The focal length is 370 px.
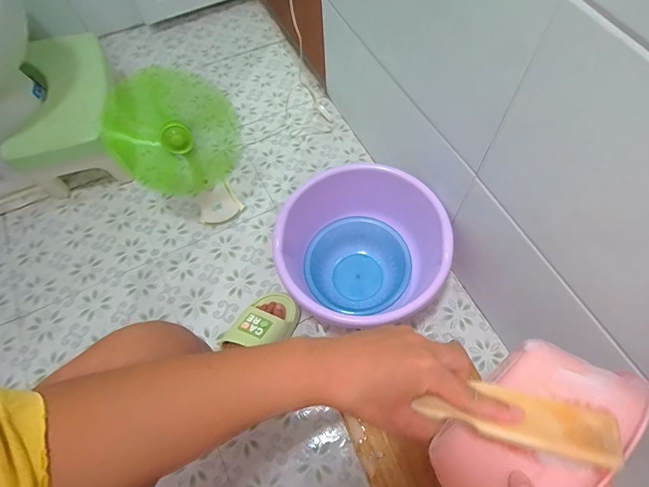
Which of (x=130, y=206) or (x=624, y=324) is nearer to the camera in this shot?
(x=624, y=324)

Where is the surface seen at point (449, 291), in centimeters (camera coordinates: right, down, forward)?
(29.0, 11.0, 82.7)

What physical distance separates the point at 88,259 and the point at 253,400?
0.87m

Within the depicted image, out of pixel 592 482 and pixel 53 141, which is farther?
pixel 53 141

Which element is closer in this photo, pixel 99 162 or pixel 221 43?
pixel 99 162

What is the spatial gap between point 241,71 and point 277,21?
0.28m

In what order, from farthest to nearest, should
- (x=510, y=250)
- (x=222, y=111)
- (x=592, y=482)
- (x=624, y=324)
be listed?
(x=222, y=111) > (x=510, y=250) > (x=624, y=324) > (x=592, y=482)

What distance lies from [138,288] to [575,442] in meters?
0.90

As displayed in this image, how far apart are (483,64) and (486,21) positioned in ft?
0.36

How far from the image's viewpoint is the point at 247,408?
0.868 ft

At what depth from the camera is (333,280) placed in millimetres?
861

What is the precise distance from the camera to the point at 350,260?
87.9 cm

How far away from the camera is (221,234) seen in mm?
957

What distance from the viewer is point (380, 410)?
260 millimetres

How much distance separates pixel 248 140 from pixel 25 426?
92.9 centimetres

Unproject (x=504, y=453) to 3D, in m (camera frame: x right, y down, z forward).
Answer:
(0.152, 0.177, 0.298)

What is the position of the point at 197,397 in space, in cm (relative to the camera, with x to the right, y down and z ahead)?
(-8.6, 10.6, 26.5)

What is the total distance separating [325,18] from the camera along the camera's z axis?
3.155ft

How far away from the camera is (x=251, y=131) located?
3.572 feet

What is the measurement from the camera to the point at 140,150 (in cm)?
106.2

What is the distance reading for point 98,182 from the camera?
107.7 cm

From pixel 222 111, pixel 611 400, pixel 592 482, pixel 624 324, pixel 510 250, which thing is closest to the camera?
pixel 592 482

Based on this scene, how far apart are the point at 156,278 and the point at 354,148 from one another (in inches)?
23.81
